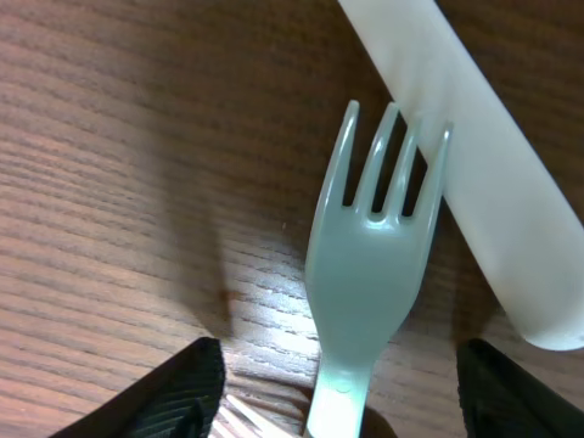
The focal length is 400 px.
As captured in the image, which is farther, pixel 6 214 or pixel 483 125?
pixel 6 214

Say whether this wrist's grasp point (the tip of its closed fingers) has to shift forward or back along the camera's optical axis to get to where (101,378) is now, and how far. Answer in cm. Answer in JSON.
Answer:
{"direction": "forward", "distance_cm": 2.3}

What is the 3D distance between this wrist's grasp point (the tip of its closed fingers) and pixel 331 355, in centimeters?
0.2

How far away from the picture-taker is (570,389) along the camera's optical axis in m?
0.096

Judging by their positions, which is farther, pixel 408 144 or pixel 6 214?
pixel 6 214

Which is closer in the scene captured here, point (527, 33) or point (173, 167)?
point (527, 33)

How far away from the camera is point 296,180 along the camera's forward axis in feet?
0.281

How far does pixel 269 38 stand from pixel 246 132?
0.061ft

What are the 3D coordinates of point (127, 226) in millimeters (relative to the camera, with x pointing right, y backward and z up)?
(-38, -97, -2)

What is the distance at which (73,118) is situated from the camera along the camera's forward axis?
88 mm

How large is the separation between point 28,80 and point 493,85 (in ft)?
0.306

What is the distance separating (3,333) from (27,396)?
2.3cm

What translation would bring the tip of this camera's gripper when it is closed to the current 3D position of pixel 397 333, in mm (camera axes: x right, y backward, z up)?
(17, -3, 5)

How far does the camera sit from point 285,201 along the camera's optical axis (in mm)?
88

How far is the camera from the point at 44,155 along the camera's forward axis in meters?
0.092

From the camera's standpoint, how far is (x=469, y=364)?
8.0 centimetres

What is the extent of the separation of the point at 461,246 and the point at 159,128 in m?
0.070

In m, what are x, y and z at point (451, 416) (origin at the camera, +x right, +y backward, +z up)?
(0.045, -0.106, -0.055)

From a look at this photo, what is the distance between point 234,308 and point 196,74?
0.182ft

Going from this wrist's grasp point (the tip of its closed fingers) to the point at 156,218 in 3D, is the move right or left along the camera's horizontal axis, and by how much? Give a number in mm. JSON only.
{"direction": "left", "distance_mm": 40}

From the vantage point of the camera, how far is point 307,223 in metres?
0.089

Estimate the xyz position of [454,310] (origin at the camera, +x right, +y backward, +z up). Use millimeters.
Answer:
(40, -92, -22)

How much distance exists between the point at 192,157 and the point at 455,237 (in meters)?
0.060

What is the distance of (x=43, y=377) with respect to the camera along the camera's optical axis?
12.1 centimetres

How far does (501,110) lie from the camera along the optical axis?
72 millimetres
